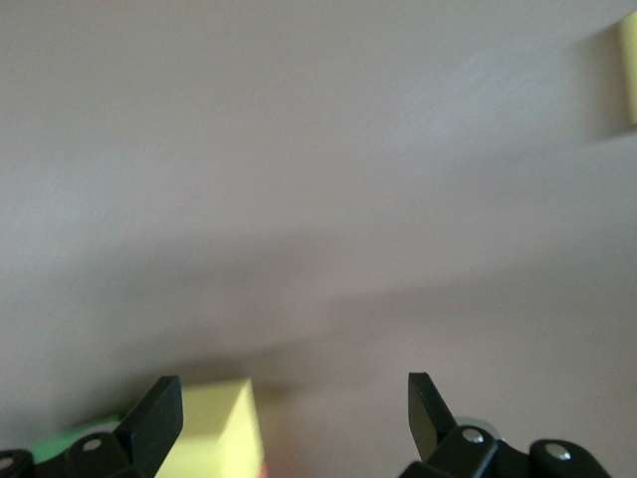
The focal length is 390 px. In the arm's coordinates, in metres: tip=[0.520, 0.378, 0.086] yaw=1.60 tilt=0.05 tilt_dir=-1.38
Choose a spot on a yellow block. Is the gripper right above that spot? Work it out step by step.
Yellow block: at (217, 445)
Spot straight below the gripper: (309, 315)
Error right in the picture ≈ -0.045 m
Error up in the picture ≈ -0.052 m
Picture right, in the arm's axes = (cos(yaw), sin(yaw)) = (cos(1.60), sin(1.60)) = (-0.029, 1.000)
Picture up, in the arm's axes = (-sin(yaw), cos(yaw)) = (-1.000, -0.029)
Move = error right × picture right + error up × picture up = -0.045 × (-0.029, 1.000) + (-0.052) × (-1.000, -0.029) = (0.053, -0.043) m
New position = tip + move = (0.520, 0.378) + (0.053, -0.043) = (0.573, 0.335) m
Length of the move = √(0.053² + (-0.043)²) = 0.068 m
Lined up (within 0.02 m)? 0.068 ≥ 0.02, so no
